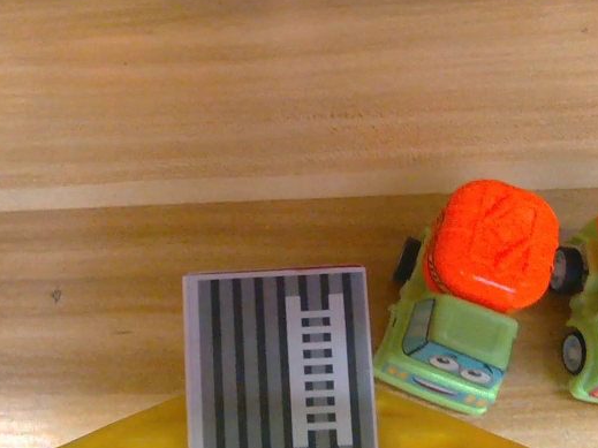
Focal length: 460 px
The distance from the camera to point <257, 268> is 14 cm.
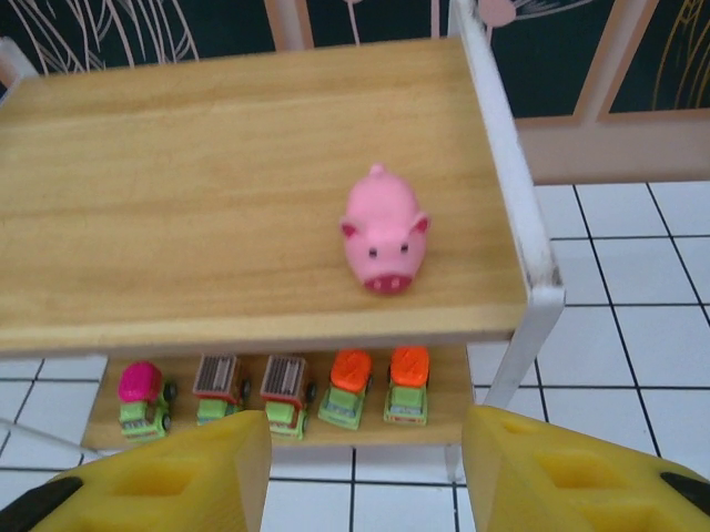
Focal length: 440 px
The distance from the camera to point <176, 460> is 7 cm.
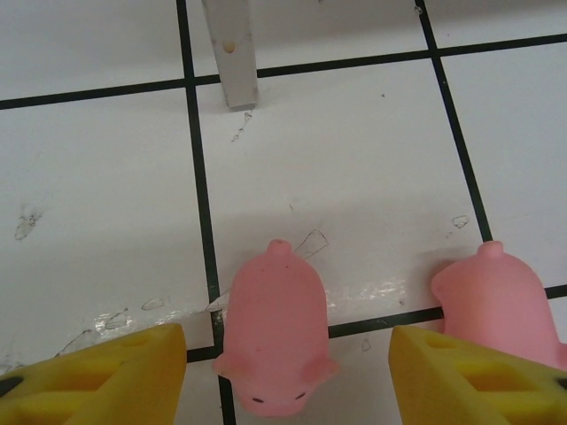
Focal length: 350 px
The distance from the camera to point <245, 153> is 13 cm.
